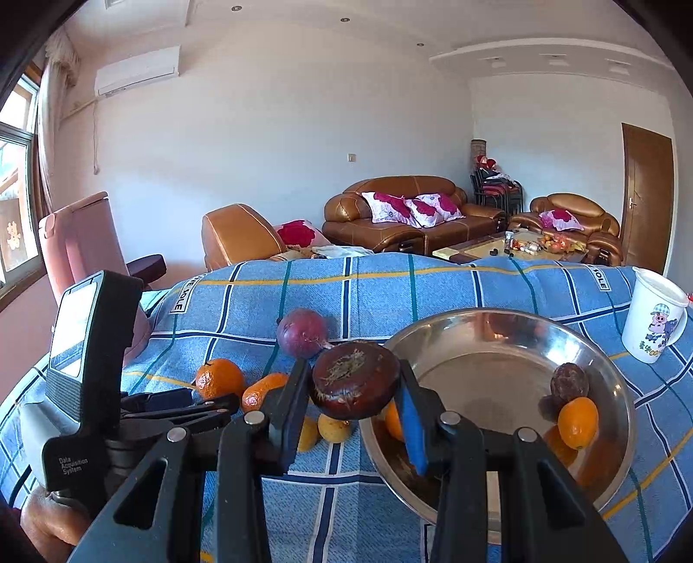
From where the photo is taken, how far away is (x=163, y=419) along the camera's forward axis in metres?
0.109

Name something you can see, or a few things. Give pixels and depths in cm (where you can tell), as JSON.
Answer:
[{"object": "white cartoon mug", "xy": [654, 321]}, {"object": "wrinkled dark fruit", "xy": [570, 381], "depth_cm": 16.1}, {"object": "steel bowl", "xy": [511, 323], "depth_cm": 24.5}, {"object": "small orange", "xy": [577, 422]}]

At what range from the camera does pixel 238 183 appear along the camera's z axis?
2.052 m

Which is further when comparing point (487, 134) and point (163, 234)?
point (487, 134)

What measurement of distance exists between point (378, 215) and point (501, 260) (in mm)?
2067

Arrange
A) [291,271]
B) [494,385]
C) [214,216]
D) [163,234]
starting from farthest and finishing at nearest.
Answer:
1. [163,234]
2. [214,216]
3. [291,271]
4. [494,385]

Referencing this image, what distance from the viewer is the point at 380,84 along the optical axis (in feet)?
7.880

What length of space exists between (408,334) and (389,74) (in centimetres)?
355.5

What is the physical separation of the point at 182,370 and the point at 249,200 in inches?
88.68

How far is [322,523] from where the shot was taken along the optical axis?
0.118 m

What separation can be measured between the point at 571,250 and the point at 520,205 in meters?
2.264

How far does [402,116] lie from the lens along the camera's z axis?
2.715 meters

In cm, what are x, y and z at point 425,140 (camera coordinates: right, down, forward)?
(101.7, -210.1, 300.9)

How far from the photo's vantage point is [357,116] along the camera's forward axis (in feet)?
7.968

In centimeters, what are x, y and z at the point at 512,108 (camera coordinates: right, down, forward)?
(254.2, -295.6, 275.9)

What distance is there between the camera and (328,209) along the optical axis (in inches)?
99.53

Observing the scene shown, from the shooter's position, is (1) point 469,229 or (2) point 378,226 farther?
(1) point 469,229

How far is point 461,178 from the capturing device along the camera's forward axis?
3.570 metres
